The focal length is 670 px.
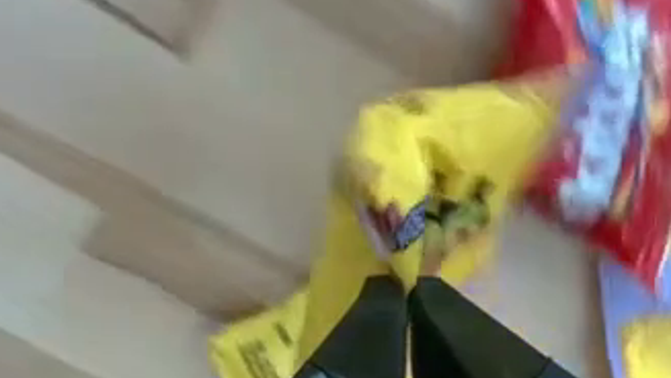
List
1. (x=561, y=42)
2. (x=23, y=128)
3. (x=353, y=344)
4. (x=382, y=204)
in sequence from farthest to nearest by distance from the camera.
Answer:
(x=23, y=128) > (x=561, y=42) > (x=382, y=204) > (x=353, y=344)

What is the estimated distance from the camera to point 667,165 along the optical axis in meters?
0.16

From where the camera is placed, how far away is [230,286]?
0.609 feet

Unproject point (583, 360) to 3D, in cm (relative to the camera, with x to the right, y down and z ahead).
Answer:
(7.3, 5.0, 19.2)

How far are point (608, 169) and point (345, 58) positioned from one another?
0.234 ft

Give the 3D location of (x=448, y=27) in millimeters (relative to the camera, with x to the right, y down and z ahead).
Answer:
(29, -41, 171)

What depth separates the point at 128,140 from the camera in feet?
0.58

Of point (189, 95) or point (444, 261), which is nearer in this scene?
point (444, 261)

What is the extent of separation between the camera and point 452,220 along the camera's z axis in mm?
113

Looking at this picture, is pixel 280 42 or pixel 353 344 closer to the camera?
pixel 353 344

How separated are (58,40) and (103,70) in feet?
0.04

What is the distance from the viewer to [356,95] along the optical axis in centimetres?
17.4

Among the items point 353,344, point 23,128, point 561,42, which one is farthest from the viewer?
point 23,128

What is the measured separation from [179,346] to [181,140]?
5.9cm

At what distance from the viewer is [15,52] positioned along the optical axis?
0.17m

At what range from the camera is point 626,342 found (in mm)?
181

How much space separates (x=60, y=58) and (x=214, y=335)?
3.32 inches

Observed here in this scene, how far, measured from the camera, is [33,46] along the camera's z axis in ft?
0.56

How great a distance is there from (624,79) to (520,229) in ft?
0.16

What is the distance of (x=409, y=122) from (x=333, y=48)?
6.8 centimetres

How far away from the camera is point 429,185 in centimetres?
11.0

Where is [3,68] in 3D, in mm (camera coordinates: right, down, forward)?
(-84, -31, 172)

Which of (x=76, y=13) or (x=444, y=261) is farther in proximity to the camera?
(x=76, y=13)
